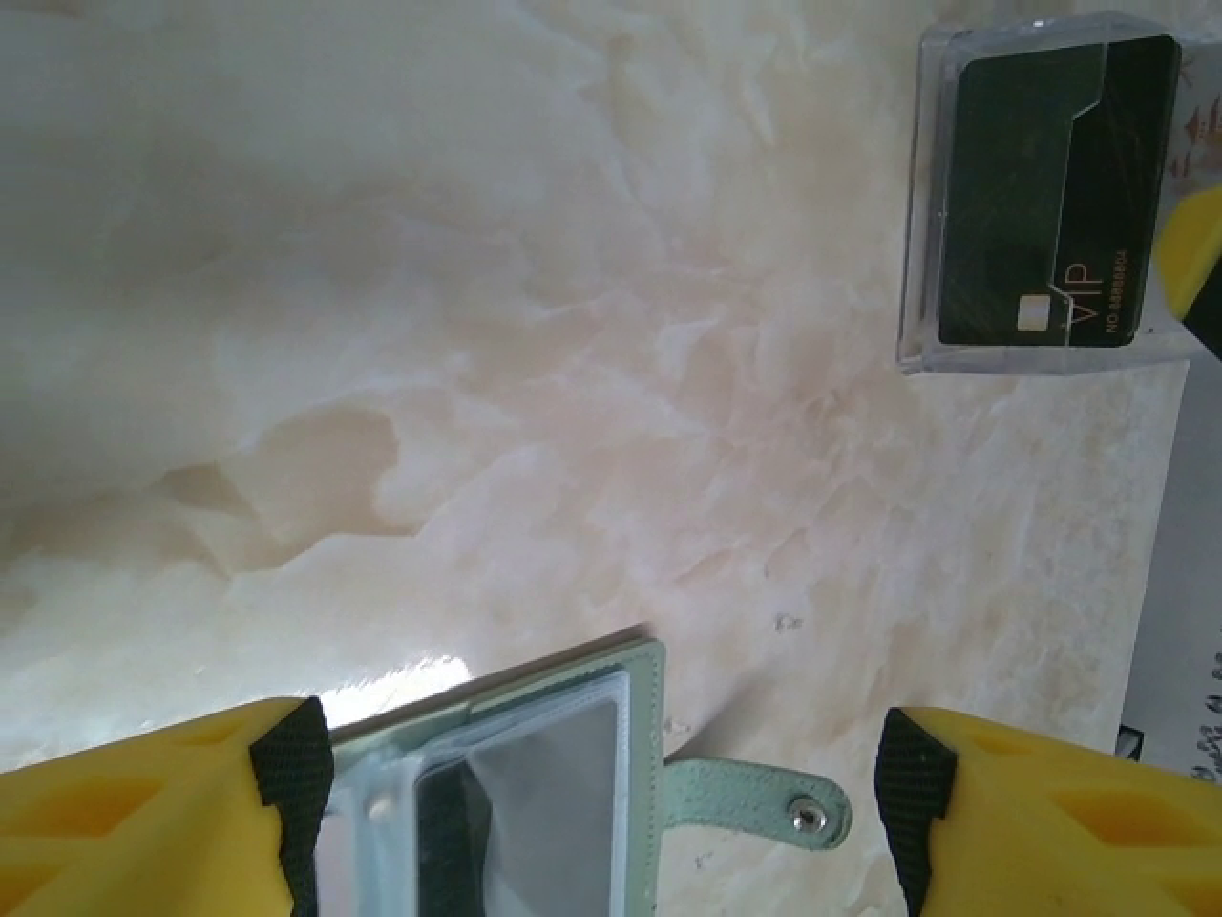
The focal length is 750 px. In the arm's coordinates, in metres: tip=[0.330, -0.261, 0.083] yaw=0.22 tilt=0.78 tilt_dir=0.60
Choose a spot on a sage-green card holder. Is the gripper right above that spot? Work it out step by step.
Sage-green card holder: pixel (554, 734)
Spot straight below the gripper: (364, 592)
Offset right in the image ~ 0.039 m
Offset up in the image ~ -0.041 m
Image right, in the arm's axes = (cos(yaw), sin(yaw)) = (cos(0.22), sin(0.22)) = (0.976, 0.218)
Image up, in the arm's axes = (-sin(yaw), cos(yaw)) = (-0.218, 0.976)
Move = offset right * image right + offset up * image up = 0.039 * (0.976, 0.218) + (-0.041) * (-0.218, 0.976) = (0.047, -0.032) m
Target = tip + move = (0.330, -0.261) + (0.047, -0.032) = (0.377, -0.293) m
Length of the move = sqrt(0.047**2 + (-0.032)**2) = 0.057 m
Lined up (within 0.02 m)? 0.057 >= 0.02, so no
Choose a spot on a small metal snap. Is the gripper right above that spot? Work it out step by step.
Small metal snap: pixel (818, 814)
Spot straight below the gripper: (364, 592)
Offset right in the image ~ 0.109 m
Offset up in the image ~ -0.082 m
Image right, in the arm's axes = (cos(yaw), sin(yaw)) = (cos(0.22), sin(0.22)) = (0.976, 0.218)
Image up, in the arm's axes = (-sin(yaw), cos(yaw)) = (-0.218, 0.976)
Move = offset right * image right + offset up * image up = 0.109 * (0.976, 0.218) + (-0.082) * (-0.218, 0.976) = (0.124, -0.056) m
Target = tip + move = (0.330, -0.261) + (0.124, -0.056) = (0.454, -0.317) m
Length of the move = sqrt(0.124**2 + (-0.056)**2) = 0.136 m
Lined up (within 0.02 m)? 0.136 >= 0.02, so no
